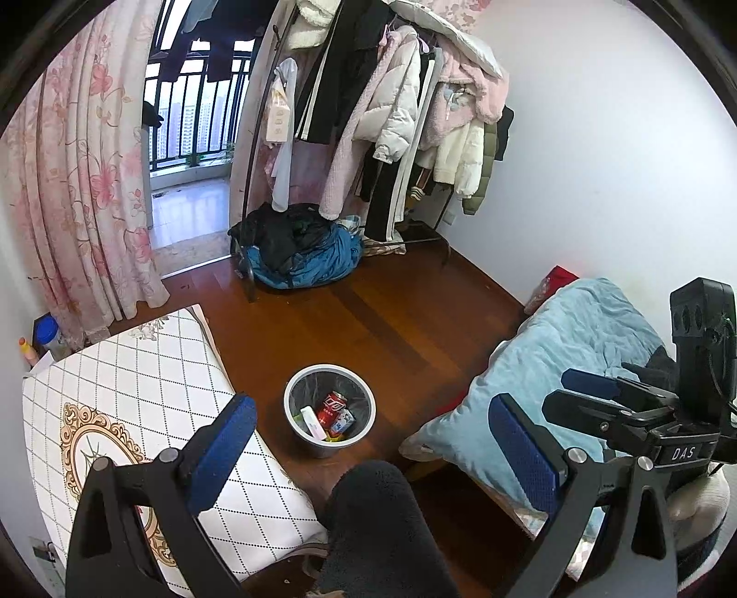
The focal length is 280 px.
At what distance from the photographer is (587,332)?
0.839 m

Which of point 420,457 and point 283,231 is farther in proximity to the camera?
point 283,231

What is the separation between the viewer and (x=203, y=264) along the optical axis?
127.1 cm

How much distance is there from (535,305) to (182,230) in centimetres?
229.5

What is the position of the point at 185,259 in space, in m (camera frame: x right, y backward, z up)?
(-0.976, -1.258, 0.286)

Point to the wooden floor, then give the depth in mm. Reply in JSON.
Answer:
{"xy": [392, 313], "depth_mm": 1412}

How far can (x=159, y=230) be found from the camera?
135.8 cm

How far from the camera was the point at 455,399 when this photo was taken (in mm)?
1141

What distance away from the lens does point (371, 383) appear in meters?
1.091

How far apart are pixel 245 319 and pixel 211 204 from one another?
116.6 centimetres

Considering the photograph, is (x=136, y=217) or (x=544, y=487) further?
(x=136, y=217)

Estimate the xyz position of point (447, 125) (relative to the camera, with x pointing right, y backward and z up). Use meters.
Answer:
(0.371, -1.087, 0.886)

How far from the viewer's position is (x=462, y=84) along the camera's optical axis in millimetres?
949

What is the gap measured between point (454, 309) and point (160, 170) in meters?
2.596

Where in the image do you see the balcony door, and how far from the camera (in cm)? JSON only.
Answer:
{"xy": [194, 124], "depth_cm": 162.0}

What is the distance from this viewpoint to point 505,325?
5.381 ft

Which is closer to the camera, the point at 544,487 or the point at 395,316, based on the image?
the point at 544,487

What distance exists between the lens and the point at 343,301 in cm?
137.1

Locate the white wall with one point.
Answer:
[599, 161]

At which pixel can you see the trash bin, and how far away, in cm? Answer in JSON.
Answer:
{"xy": [330, 410], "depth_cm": 78.0}

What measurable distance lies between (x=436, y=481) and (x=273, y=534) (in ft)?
2.350
